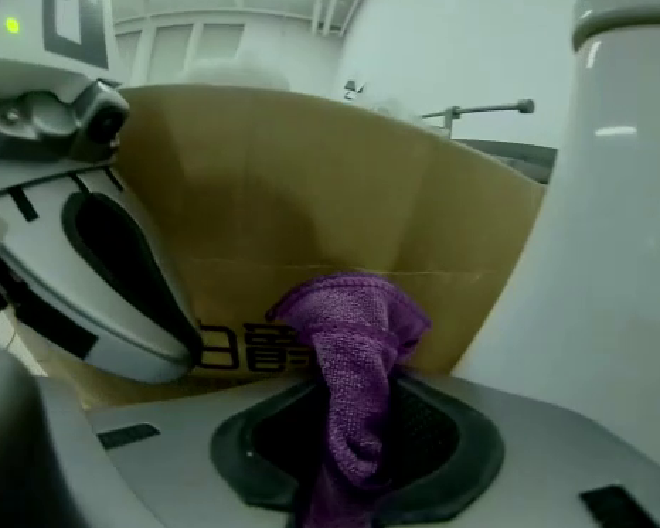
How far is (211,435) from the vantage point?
0.158ft

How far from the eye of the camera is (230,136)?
122mm

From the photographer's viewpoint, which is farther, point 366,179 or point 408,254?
point 408,254

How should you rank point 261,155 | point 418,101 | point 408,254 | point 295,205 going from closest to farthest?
point 261,155 → point 295,205 → point 408,254 → point 418,101

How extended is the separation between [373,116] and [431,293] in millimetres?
181

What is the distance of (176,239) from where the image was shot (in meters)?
0.154

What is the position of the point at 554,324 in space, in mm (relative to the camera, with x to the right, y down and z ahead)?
(264, 77, 169)

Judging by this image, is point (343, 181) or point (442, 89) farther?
point (442, 89)

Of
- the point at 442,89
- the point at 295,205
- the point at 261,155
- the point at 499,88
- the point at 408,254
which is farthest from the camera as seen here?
the point at 442,89

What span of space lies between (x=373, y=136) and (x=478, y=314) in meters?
0.262

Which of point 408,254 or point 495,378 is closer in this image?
point 408,254

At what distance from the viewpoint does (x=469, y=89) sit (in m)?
0.306

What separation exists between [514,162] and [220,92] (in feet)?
0.896

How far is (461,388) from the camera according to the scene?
0.066m

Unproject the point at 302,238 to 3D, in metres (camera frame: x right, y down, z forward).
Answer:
(-0.022, -0.020, 0.167)

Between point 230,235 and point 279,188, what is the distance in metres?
0.053

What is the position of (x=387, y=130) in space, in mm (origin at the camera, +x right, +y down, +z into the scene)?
(37, -93, 130)

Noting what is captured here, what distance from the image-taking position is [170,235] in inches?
5.97

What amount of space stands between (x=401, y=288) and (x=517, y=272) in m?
0.183

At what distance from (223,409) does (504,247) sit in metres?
0.281

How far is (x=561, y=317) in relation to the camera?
161 millimetres

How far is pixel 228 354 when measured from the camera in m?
0.216

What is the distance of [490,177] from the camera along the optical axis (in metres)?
0.153
